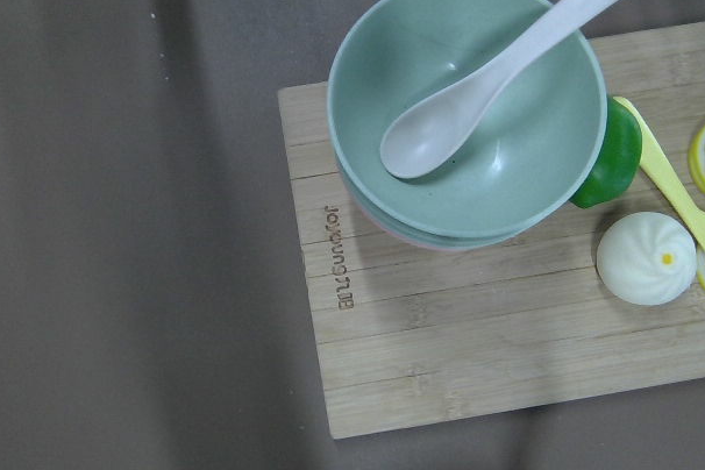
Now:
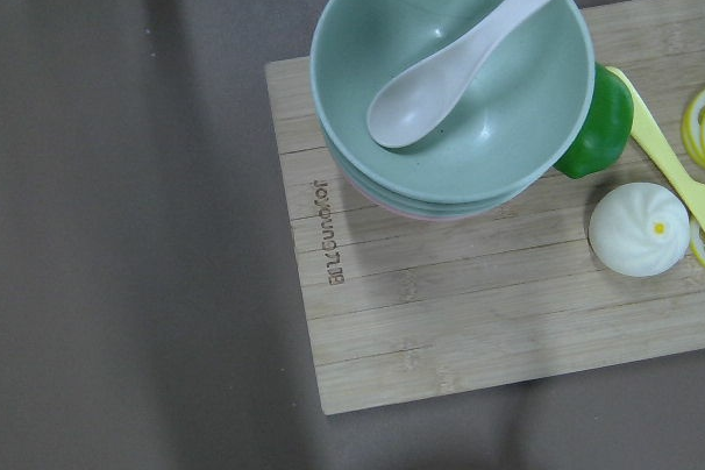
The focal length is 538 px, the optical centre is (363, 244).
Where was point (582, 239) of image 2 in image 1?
[589, 266]
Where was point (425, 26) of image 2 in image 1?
[438, 58]
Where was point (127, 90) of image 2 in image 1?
[140, 113]
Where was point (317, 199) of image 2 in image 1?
[328, 224]
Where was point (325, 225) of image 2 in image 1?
[335, 250]
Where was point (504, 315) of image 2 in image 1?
[512, 342]
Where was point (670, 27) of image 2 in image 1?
[678, 58]
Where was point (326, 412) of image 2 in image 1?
[334, 436]
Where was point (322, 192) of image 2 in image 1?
[333, 217]
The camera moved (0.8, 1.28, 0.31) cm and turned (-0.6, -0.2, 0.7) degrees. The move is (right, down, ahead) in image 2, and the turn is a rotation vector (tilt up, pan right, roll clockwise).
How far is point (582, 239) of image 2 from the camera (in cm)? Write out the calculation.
Same point in image 1: (589, 266)
Lens distortion: small
Without the rotation = (589, 266) rotated by (0.6, 0.2, -0.7) degrees = (591, 258)
Shift in y = 258 - 239 = 19 px
Pixels from centre = 258 - 244 = 14 px
Depth = (focal length * move down - pixels from centre * move ahead) / shift = (538 * 1.28 - 14 * 0.31) / 19 = (688.64 - 4.34) / 19 = 684.3 / 19 = 36.0 cm
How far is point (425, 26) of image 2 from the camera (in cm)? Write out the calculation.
Same point in image 1: (438, 58)
Lens distortion: small
Without the rotation = (438, 58) rotated by (0.6, 0.2, -0.7) degrees = (438, 51)
Shift in y = 51 - 26 = 25 px
Pixels from centre = 51 - 244 = -193 px
Depth = (focal length * move down - pixels from centre * move ahead) / shift = (538 * 1.28 - (-193) * 0.31) / 25 = (688.64 - (-59.83)) / 25 = 748.47 / 25 = 29.9 cm
